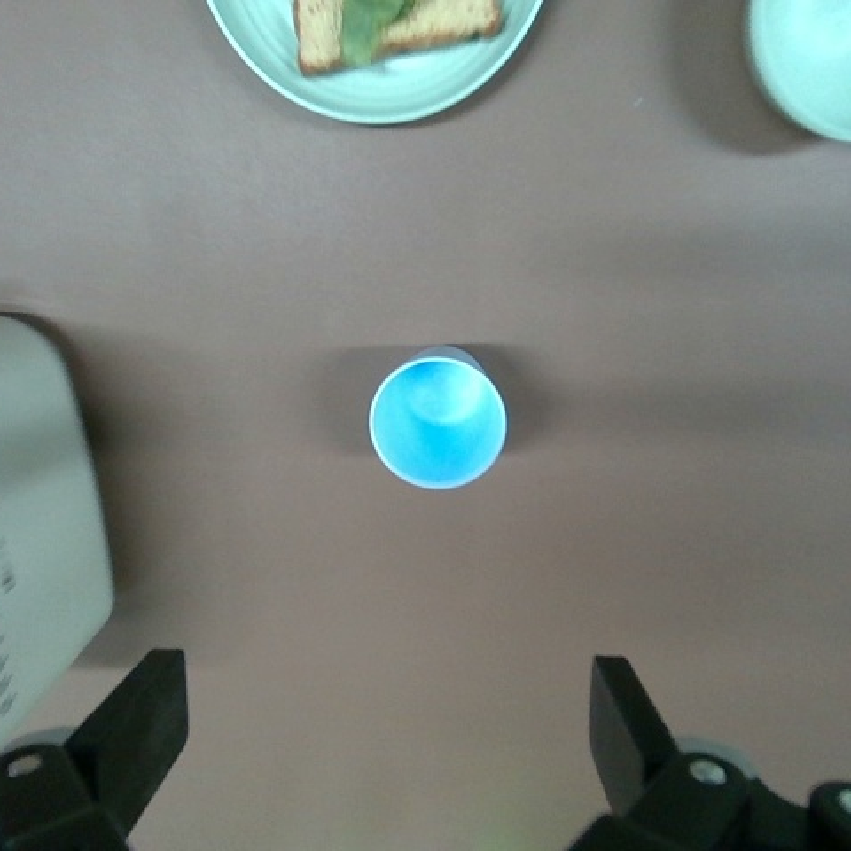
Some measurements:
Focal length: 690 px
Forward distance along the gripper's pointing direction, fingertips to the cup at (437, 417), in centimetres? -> 31.0 centimetres
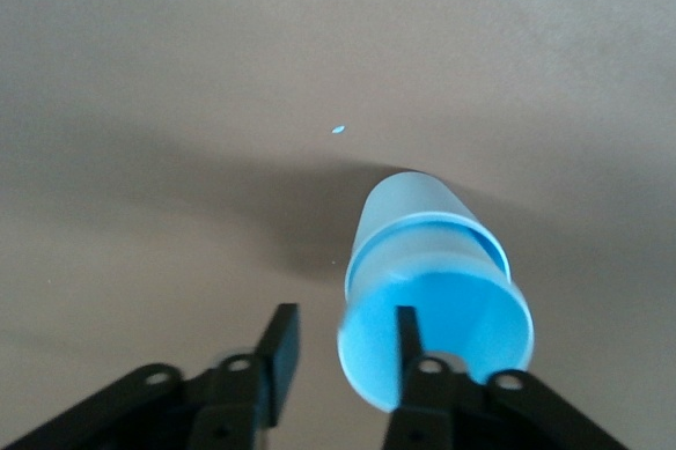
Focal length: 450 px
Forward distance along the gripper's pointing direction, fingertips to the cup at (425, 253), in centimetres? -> 0.7 centimetres
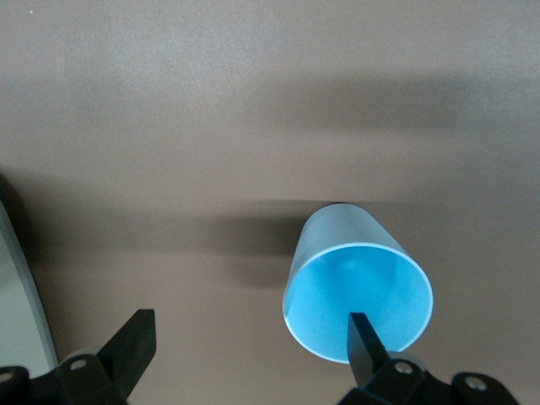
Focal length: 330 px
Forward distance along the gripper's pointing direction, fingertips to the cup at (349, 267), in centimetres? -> 8.8 centimetres
